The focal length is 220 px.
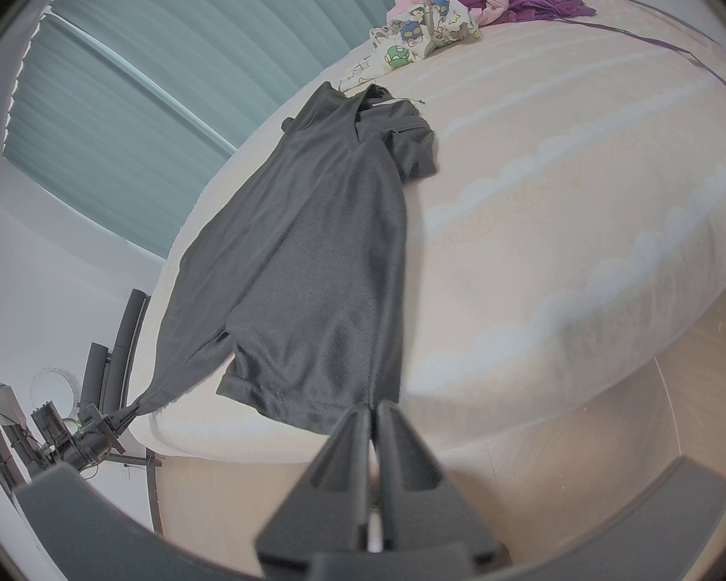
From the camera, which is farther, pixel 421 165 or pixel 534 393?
pixel 421 165

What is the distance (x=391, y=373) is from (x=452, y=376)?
28 mm

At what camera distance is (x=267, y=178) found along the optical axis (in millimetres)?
329

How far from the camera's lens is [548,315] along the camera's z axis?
0.249 feet

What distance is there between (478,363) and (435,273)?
1.88 inches

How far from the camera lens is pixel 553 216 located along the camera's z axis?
0.276 ft

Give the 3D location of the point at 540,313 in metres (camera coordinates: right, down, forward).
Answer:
(0.074, 0.010, 0.078)

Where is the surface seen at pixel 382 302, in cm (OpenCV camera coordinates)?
(1.0, 0.6, 11.1)

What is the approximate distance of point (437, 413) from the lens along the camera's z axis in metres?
0.10

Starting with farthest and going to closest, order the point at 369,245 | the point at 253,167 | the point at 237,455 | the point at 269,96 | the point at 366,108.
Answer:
the point at 269,96 → the point at 253,167 → the point at 366,108 → the point at 237,455 → the point at 369,245

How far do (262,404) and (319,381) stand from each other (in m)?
0.06

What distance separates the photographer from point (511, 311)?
0.09 metres

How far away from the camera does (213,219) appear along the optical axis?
1.446ft

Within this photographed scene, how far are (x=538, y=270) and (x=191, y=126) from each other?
79.20 inches

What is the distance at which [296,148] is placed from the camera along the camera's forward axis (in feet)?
0.99

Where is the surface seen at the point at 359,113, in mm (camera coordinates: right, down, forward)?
(-5, -221, 234)

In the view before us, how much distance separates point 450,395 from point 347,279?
0.262ft

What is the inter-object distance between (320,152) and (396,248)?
212 mm

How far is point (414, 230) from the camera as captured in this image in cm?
12.5

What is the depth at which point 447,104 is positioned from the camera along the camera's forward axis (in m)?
0.17

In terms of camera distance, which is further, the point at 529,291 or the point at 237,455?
the point at 237,455

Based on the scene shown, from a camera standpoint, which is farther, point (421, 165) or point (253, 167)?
point (253, 167)

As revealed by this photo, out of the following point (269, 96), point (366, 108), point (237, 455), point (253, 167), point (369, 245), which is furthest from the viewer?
point (269, 96)
